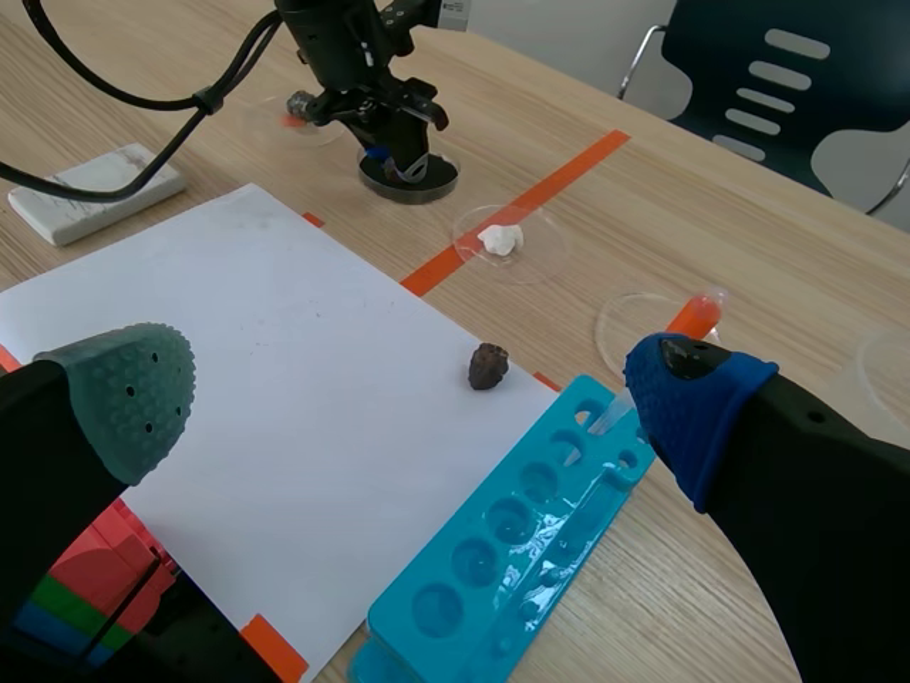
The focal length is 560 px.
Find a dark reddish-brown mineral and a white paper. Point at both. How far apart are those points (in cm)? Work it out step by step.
Dark reddish-brown mineral: pixel (488, 369), depth ≈ 33.6 cm
White paper: pixel (339, 437), depth ≈ 31.5 cm
Gap in the image plane ≈ 9.3 cm
Depth gap = 33.6 - 31.5 = 2.1 cm
Straight-line distance = sqrt(gap in the image plane^2 + depth gap^2) = sqrt(9.3^2 + 2.1^2) = 9.5 cm
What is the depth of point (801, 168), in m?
1.128
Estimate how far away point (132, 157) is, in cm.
43.1
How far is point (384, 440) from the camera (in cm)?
31.7
